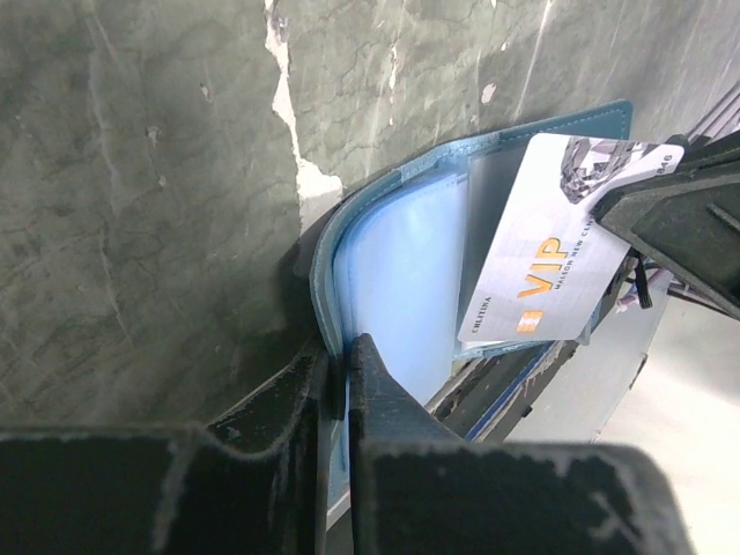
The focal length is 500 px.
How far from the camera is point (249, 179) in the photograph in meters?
0.11

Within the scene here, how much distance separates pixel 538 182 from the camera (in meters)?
0.16

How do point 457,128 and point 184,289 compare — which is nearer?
point 184,289

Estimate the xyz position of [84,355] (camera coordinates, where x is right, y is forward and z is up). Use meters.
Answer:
(-0.057, 0.099, -0.016)

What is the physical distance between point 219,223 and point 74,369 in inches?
1.64

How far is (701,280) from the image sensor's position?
17.8 cm

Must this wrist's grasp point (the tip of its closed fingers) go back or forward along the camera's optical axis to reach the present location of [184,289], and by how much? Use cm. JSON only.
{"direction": "back", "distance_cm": 3.8}

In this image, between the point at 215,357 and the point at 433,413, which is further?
the point at 433,413

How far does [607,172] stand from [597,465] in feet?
0.47

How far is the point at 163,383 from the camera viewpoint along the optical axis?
0.12m

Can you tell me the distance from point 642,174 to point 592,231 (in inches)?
0.92

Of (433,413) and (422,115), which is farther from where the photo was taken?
(433,413)

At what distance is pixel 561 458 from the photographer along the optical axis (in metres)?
0.03

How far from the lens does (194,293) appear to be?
0.371 feet

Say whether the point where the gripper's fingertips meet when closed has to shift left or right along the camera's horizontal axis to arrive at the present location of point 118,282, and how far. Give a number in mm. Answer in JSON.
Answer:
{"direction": "left", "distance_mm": 43}

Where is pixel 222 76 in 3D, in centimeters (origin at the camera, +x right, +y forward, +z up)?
(-2.9, 9.8, 4.0)

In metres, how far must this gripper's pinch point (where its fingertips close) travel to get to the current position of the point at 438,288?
0.04

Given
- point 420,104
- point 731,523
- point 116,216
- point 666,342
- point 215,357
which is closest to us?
point 116,216

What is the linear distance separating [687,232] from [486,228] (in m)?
0.07

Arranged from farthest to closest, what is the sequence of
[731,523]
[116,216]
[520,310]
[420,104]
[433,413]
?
1. [731,523]
2. [433,413]
3. [520,310]
4. [420,104]
5. [116,216]

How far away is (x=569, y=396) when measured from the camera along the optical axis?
484 millimetres

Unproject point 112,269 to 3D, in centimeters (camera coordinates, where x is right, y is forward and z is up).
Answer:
(-5.0, 9.6, 0.1)

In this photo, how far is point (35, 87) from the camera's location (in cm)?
7.6

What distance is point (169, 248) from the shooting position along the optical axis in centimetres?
10.4

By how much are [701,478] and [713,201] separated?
133.1 cm

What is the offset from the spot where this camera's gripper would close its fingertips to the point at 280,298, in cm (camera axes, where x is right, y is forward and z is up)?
(-1.7, -1.4, 1.3)

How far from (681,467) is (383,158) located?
1.40 metres
